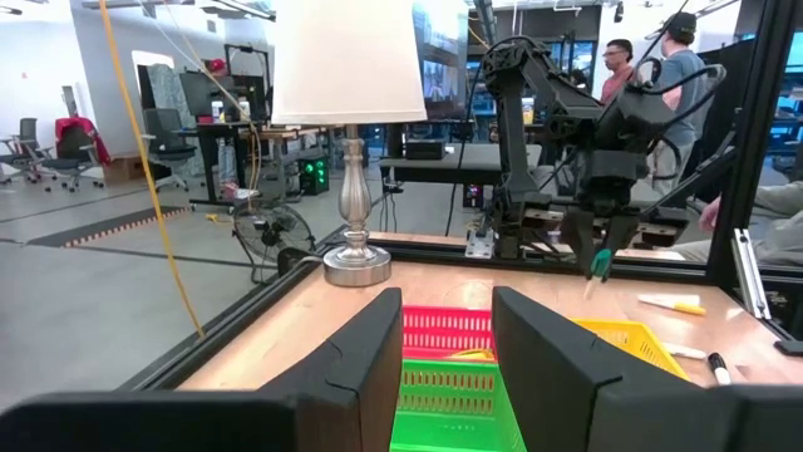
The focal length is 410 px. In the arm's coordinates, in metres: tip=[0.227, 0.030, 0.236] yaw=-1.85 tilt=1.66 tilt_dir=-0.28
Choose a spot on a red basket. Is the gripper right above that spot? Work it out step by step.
Red basket: at (447, 332)
Going straight down, the gripper lands: below the picture
Gap right in the picture ~ 0.044 m
Gap up in the picture ~ 0.382 m
Picture right, in the arm's axes = (cos(yaw), sin(yaw)) = (cos(-1.85), sin(-1.85)) = (-0.276, -0.961)
Picture up, in the arm's axes = (-sin(yaw), cos(yaw)) = (0.961, -0.276)
Move = gap right * picture right + gap up * picture up = 0.044 * (-0.276, -0.961) + 0.382 * (0.961, -0.276) = (0.355, -0.148) m
Target = tip + move = (0.227, 0.030) + (0.355, -0.148) = (0.582, -0.118) m
Distance to move = sqrt(0.355**2 + (-0.148)**2) = 0.385 m
Lined up (within 0.02 m)? 0.385 >= 0.02, so no
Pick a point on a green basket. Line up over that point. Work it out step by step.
Green basket: at (456, 416)
Going straight down, the gripper lands: below the picture
Gap right in the picture ~ 0.041 m
Gap up in the picture ~ 0.247 m
Picture right, in the arm's axes = (cos(yaw), sin(yaw)) = (cos(-1.85), sin(-1.85)) = (-0.276, -0.961)
Picture up, in the arm's axes = (-sin(yaw), cos(yaw)) = (0.961, -0.276)
Move = gap right * picture right + gap up * picture up = 0.041 * (-0.276, -0.961) + 0.247 * (0.961, -0.276) = (0.226, -0.108) m
Target = tip + move = (0.227, 0.030) + (0.226, -0.108) = (0.453, -0.078) m
Distance to move = sqrt(0.226**2 + (-0.108)**2) = 0.250 m
Lined up before the move (within 0.02 m)? 0.250 >= 0.02, so no
